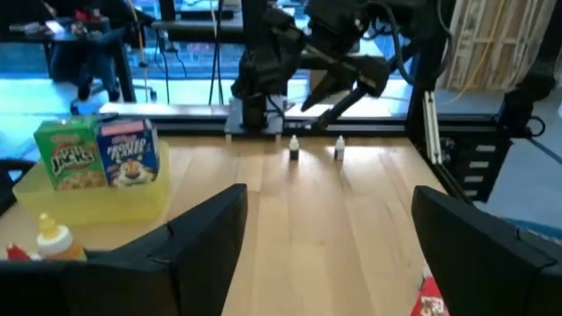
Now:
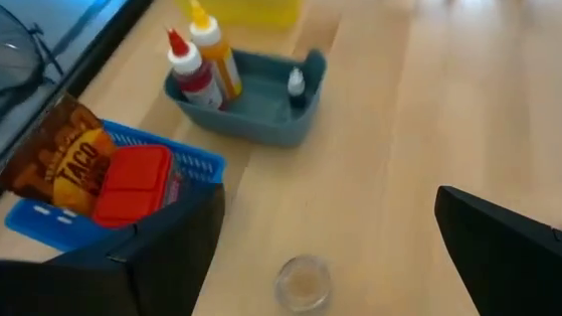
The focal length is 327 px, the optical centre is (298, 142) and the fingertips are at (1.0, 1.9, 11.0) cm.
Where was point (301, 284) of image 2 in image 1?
out of view
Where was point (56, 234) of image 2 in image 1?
out of view
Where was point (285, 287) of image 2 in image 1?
out of view
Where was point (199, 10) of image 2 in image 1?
[49, 221]
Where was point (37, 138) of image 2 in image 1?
out of view
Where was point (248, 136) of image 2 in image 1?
out of view
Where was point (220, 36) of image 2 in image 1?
[71, 242]
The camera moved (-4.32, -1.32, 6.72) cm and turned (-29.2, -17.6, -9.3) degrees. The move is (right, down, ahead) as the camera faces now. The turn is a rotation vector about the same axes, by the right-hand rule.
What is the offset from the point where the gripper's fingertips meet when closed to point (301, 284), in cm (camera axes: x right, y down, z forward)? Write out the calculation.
In image 1: out of view, so can't triangulate
Depth by eye ~ 27.9 cm
Right of the camera = (x - centre x) * depth / focal length = (301 - 298) * 27.9 / 327 = 0.3 cm
Down from the camera = (y - centre y) * depth / focal length = (284 - 142) * 27.9 / 327 = 12.1 cm
Offset = (right, down, depth) - fingertips = (0.3, 12.1, 27.9) - (1.0, 1.9, 11.0) = (-0.7, 10.2, 16.9) cm
Between the fingers? no
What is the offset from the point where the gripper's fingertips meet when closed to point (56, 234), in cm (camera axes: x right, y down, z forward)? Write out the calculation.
In image 1: out of view, so can't triangulate
Depth by eye ~ 26.3 cm
Right of the camera ~ -19.8 cm
Down from the camera ~ 7.6 cm
Offset = (right, down, depth) - fingertips = (-19.8, 7.6, 26.3) - (1.0, 1.9, 11.0) = (-20.8, 5.7, 15.3) cm
Between the fingers? no
